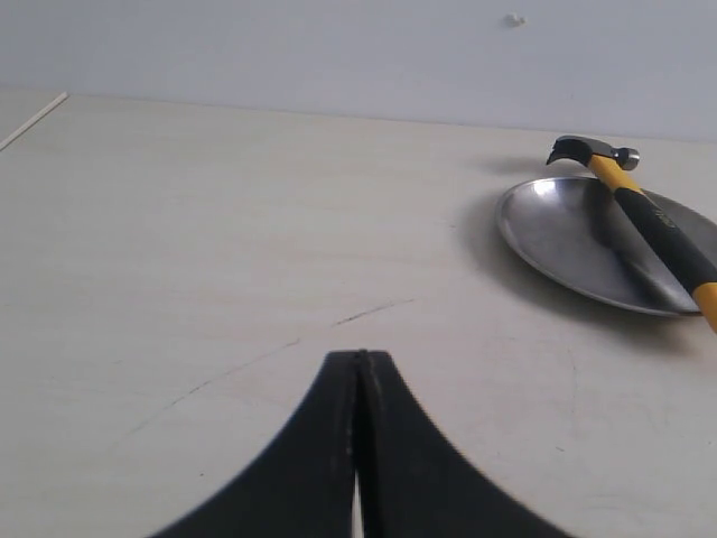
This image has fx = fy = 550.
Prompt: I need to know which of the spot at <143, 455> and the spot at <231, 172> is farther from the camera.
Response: The spot at <231, 172>, I'd say.

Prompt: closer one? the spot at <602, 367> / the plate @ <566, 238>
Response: The spot at <602, 367> is closest.

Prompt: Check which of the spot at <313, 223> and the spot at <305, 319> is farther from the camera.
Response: the spot at <313, 223>

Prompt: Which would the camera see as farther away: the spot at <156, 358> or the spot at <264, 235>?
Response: The spot at <264, 235>.

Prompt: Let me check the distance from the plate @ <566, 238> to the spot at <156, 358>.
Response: roughly 0.340 meters

